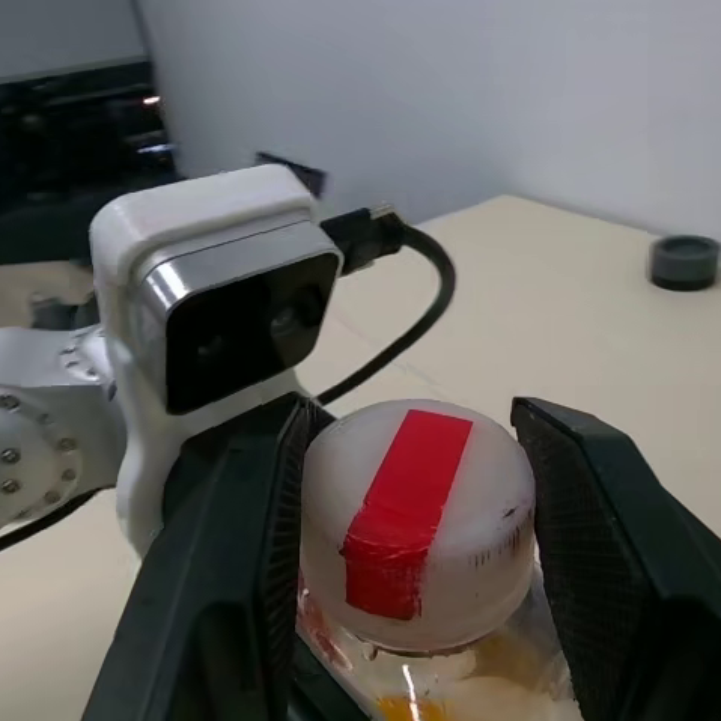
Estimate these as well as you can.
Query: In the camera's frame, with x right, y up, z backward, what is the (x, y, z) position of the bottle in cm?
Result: (1.0, -3.4, -8.1)
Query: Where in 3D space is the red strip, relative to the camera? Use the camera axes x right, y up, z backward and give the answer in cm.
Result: (0.6, -2.2, -8.1)
